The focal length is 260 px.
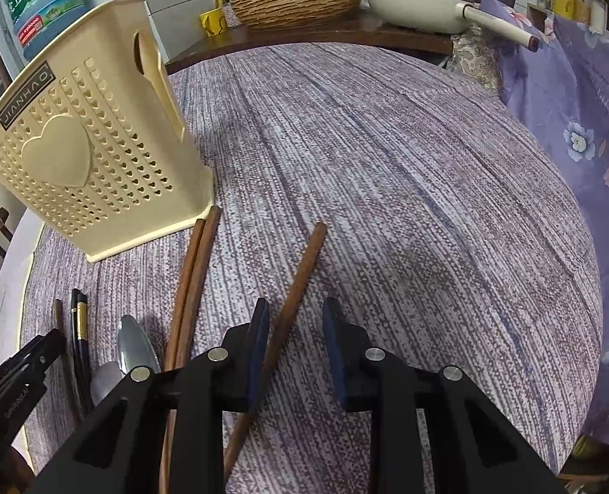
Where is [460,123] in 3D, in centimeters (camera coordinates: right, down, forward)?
(15.4, -11.8, 20.0)

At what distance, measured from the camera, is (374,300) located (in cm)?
13.0

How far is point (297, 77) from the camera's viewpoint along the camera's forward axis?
0.282 meters

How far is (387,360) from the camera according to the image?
0.072 meters

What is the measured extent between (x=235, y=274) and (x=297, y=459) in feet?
0.354

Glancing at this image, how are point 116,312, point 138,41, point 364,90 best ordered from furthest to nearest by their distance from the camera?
1. point 364,90
2. point 116,312
3. point 138,41

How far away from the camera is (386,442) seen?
0.142 ft

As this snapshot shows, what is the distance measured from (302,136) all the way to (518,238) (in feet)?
0.617

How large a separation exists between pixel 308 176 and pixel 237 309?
10.4 centimetres

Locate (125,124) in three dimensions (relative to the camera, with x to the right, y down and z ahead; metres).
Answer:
(-0.089, -0.061, 0.097)

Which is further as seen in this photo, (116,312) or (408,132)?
(408,132)

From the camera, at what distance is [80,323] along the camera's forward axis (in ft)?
0.443

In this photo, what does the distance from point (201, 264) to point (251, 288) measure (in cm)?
3.6

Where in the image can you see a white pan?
[414, 4]

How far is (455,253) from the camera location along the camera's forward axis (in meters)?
0.134

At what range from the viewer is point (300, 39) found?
45.4cm

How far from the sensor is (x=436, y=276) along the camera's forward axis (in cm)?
13.1

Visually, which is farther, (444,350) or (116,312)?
(116,312)
